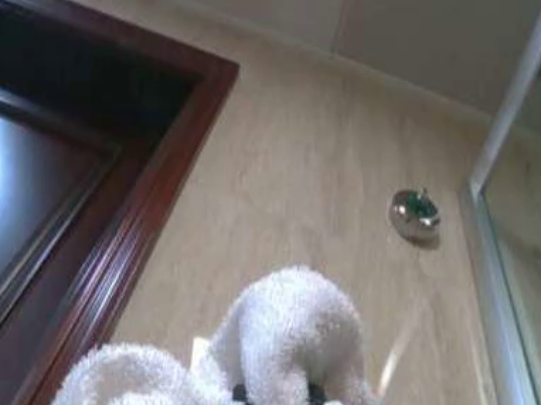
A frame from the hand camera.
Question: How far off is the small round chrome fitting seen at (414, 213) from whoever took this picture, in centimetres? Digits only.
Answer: 84.5

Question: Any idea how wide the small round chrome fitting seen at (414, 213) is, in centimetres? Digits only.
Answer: 9.4

